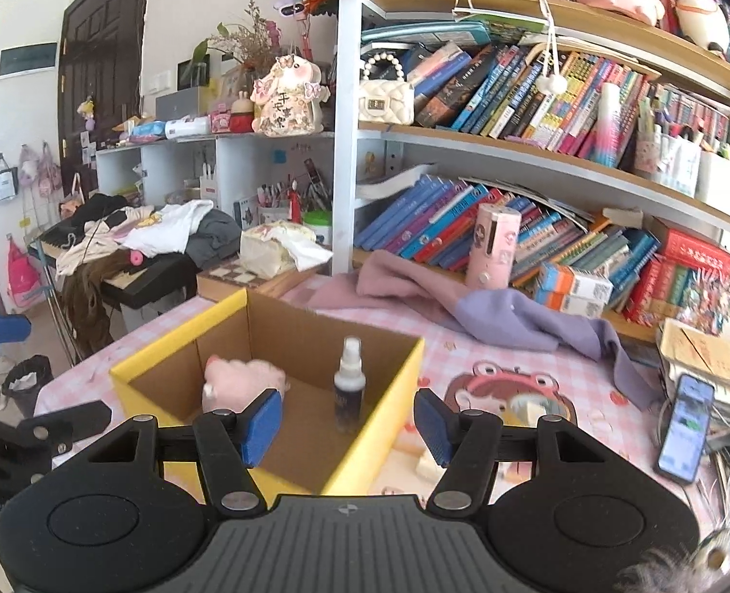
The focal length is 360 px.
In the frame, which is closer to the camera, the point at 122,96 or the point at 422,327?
the point at 422,327

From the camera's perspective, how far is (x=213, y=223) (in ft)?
2.597

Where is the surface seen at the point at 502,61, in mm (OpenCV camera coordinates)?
(263, -442, 536)

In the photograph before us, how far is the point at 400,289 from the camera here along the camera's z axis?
24.73 inches

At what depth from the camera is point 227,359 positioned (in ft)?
1.415

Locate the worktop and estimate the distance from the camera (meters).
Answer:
(590, 375), 0.504 meters

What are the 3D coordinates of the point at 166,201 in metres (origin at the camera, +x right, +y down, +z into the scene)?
(-0.691, -0.341, 1.100)

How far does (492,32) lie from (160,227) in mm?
827

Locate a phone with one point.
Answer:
[687,426]

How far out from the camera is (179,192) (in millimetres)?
1126

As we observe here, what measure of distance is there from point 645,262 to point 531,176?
326 millimetres

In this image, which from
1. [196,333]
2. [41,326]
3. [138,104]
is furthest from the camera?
[41,326]

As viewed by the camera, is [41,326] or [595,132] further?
[41,326]

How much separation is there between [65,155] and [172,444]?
8.848ft

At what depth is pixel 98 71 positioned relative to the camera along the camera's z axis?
4.127 ft

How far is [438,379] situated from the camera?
19.21 inches

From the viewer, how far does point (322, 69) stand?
2.315 ft

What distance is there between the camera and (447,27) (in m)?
0.491

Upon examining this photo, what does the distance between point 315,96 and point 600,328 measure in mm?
696
